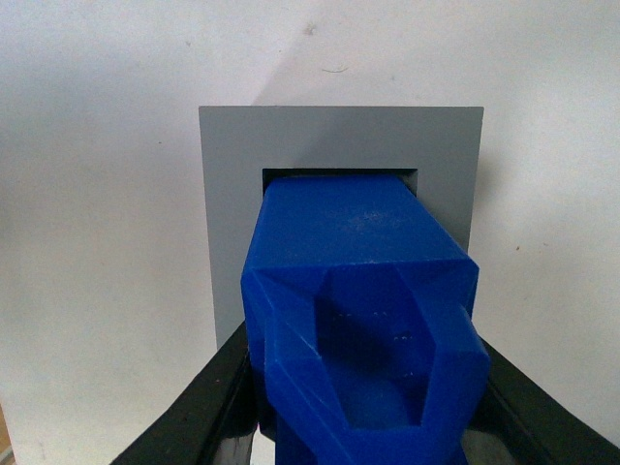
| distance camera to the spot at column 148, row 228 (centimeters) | 21.2 |
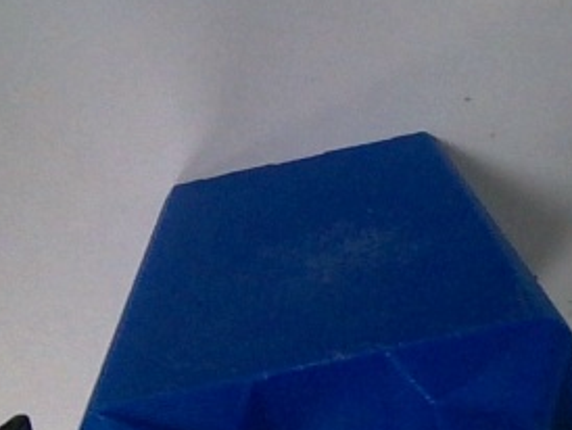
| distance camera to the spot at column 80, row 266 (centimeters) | 14.2 |
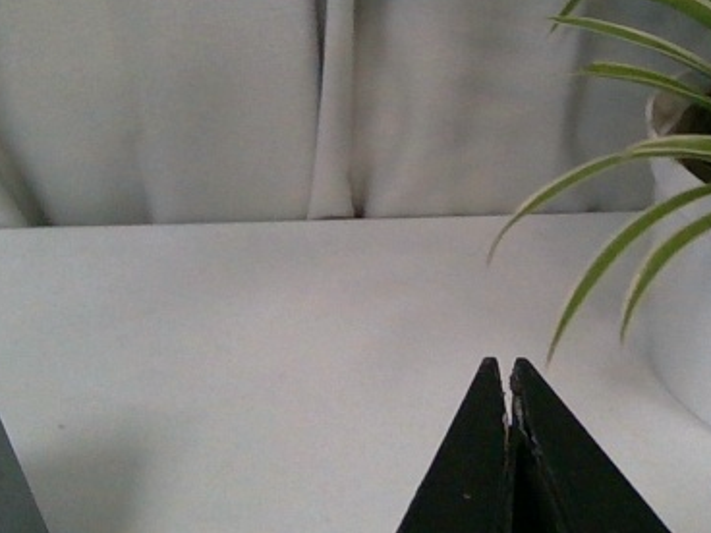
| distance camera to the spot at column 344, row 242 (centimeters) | 50.9 |
